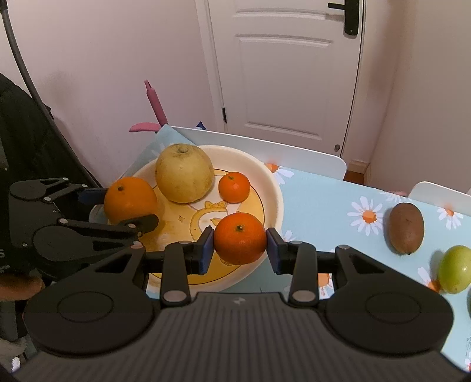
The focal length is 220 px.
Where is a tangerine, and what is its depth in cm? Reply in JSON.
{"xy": [240, 238], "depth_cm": 12.5}
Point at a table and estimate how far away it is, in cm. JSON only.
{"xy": [320, 205], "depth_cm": 25.6}
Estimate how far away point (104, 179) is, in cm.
74.0
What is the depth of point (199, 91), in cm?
115.5
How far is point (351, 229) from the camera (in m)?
0.23
